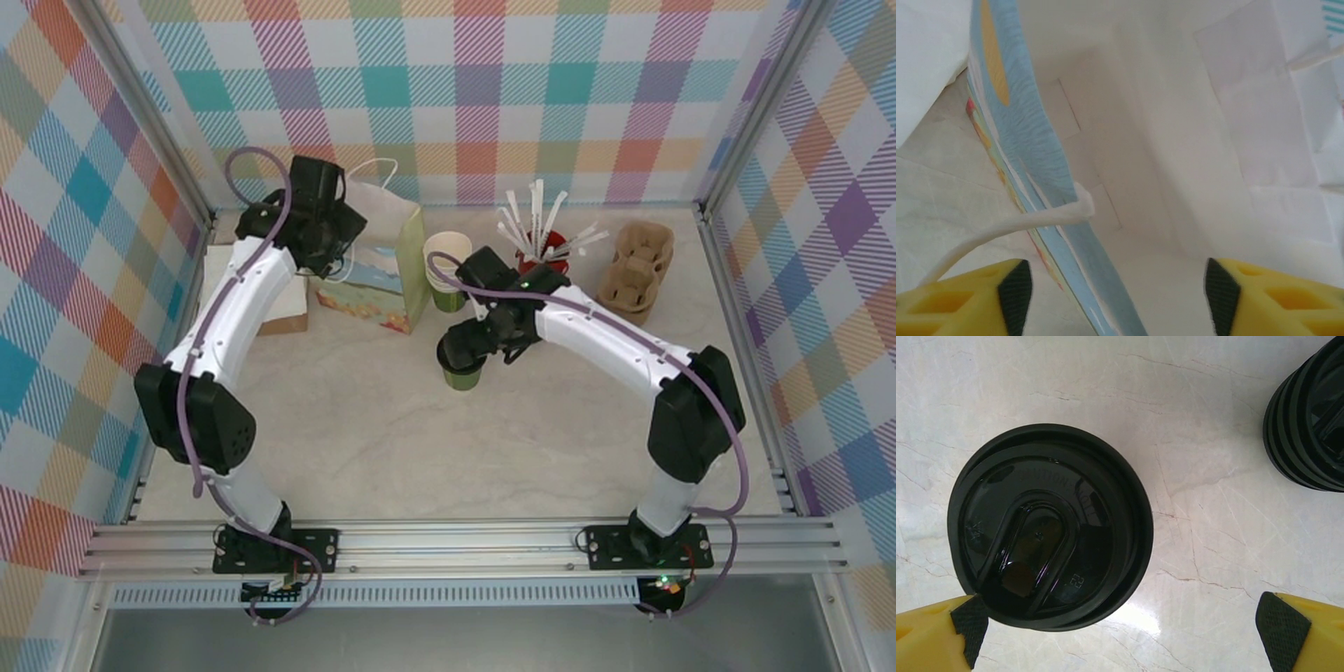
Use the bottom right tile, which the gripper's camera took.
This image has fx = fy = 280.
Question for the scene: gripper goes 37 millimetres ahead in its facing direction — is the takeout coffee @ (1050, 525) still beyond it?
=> no
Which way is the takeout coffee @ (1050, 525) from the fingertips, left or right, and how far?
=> 26 millimetres to the left
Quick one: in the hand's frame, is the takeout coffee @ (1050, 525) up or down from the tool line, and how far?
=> 20 millimetres up
